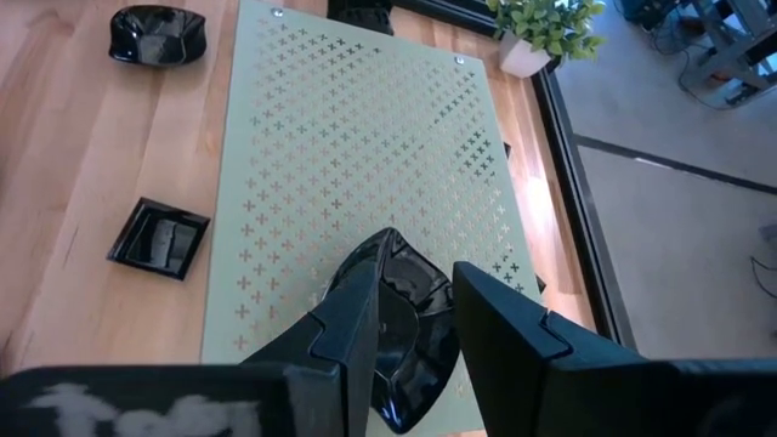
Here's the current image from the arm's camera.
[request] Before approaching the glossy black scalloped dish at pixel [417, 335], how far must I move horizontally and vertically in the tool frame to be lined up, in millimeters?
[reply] 7mm right; 84mm down
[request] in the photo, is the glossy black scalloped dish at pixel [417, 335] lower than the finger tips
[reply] yes
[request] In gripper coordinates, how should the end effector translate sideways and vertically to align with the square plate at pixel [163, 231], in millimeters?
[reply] 210mm left; 79mm down
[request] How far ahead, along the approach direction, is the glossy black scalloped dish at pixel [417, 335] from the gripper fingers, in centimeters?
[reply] around 8.9cm
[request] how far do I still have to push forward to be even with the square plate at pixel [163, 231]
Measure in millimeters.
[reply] around 229mm
